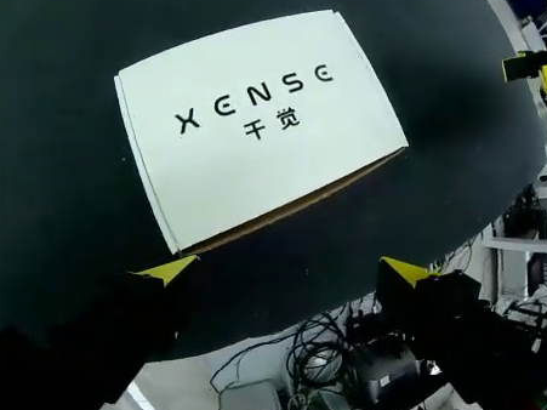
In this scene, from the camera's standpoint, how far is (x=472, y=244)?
1.189 meters

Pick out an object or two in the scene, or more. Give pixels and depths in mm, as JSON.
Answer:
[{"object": "box", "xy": [260, 123], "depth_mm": 167}]

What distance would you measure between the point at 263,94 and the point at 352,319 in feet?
3.228

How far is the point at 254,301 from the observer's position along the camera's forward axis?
206 mm

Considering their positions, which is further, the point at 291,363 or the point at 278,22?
the point at 291,363

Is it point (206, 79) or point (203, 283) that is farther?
point (203, 283)

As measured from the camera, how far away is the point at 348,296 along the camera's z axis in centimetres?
22.1

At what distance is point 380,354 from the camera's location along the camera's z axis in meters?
0.831

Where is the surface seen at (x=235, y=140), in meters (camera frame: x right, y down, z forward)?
(-0.025, -0.042, 0.164)

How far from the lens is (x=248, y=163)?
0.166 meters

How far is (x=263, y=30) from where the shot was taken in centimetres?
16.6

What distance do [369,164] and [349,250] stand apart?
81 millimetres

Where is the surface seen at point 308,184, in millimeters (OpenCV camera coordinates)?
(24, -13, 172)

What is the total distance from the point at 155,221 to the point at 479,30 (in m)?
0.574

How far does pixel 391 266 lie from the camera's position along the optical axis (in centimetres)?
8.5

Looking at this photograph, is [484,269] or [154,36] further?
[484,269]

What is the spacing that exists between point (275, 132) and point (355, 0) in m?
0.220

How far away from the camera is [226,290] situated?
0.201m
